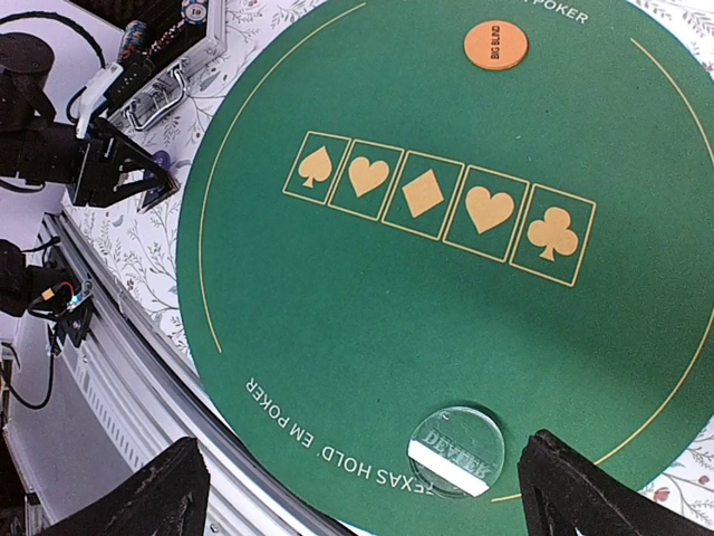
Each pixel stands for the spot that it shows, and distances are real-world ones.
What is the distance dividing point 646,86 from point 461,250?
18.4 cm

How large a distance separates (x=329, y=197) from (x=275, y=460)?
20.6 centimetres

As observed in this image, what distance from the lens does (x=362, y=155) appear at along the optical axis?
0.899ft

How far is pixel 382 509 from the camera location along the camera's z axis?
225mm

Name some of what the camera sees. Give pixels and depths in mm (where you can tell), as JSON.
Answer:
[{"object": "clear dealer disc", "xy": [456, 447]}, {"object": "metal table rail", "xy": [144, 367], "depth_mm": 343}]

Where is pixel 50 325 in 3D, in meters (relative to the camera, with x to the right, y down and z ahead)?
(-0.486, 0.094, 0.459)

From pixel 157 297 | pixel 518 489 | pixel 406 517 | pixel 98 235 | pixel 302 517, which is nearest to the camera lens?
pixel 518 489

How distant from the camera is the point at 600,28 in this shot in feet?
0.69

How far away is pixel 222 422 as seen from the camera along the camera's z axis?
0.967 feet

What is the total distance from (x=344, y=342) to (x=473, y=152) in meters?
0.16

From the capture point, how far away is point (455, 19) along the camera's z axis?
0.854ft

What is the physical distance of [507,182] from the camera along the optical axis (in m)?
0.23

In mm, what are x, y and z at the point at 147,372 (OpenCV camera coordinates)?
(-217, 110, 340)

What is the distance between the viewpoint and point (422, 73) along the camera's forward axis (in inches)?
10.42

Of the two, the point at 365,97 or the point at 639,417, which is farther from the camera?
the point at 365,97

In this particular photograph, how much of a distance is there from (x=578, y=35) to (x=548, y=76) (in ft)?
0.17

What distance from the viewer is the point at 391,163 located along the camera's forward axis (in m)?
0.26

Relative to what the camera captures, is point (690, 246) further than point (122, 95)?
No
